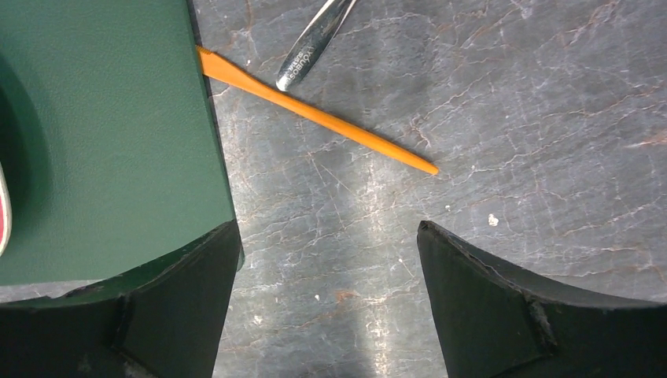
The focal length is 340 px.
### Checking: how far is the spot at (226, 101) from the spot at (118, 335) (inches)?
6.6

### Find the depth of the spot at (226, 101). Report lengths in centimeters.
21.0

